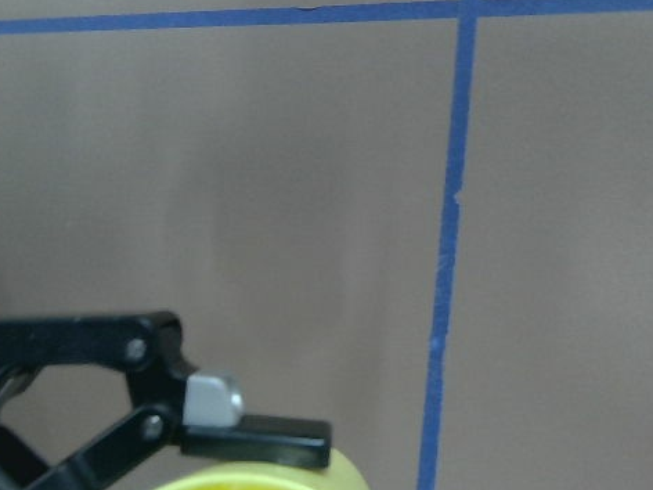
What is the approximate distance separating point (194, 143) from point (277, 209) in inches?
2.77

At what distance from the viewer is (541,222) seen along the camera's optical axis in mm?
334

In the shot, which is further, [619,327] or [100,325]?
[619,327]

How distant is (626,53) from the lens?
32.0 cm

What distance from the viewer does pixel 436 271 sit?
1.152 feet

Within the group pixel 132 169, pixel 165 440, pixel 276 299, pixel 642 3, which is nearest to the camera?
pixel 165 440

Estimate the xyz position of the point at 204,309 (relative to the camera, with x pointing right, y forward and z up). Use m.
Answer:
(-0.076, 0.397, -0.040)

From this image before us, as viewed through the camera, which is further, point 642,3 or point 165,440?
point 642,3

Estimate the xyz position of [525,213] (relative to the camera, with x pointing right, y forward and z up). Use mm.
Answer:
(105, 336, 17)

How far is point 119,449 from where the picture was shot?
0.19 metres

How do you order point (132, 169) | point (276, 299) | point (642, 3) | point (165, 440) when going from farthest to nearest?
point (132, 169)
point (276, 299)
point (642, 3)
point (165, 440)

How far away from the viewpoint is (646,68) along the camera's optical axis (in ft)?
1.04

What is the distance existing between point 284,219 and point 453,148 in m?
0.11

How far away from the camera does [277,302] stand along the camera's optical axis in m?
0.38

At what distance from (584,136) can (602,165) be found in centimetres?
1.8

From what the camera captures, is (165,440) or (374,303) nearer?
(165,440)

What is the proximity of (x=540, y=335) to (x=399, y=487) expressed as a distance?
0.12 metres

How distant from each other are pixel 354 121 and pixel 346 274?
0.09 meters

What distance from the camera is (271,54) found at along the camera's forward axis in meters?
0.38

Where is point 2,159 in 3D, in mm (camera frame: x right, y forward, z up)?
(-226, 447, 60)

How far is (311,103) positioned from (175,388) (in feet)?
0.75

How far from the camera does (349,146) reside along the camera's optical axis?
1.204ft

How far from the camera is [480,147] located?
344mm
